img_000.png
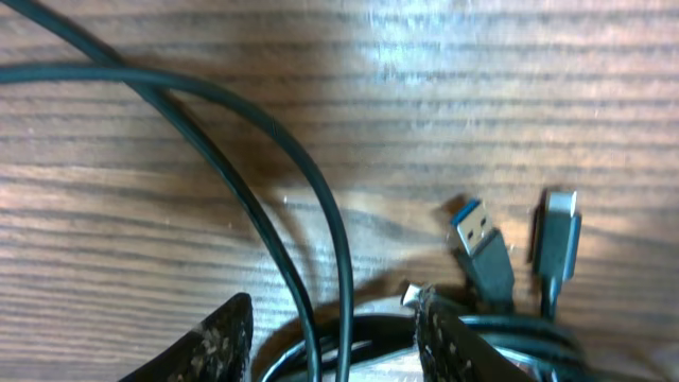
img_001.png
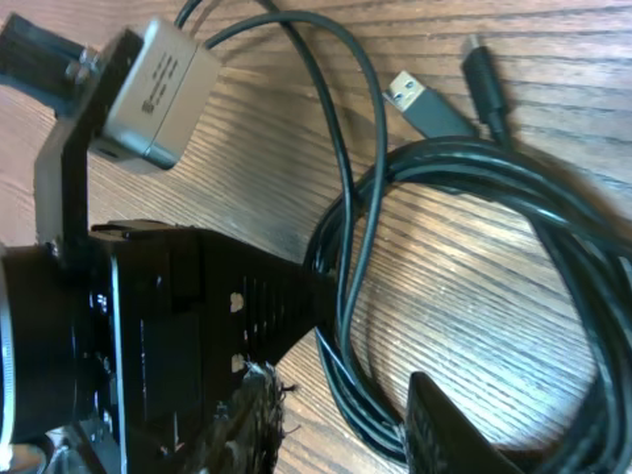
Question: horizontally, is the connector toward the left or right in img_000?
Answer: Right.

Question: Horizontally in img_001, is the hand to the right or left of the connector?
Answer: Left.

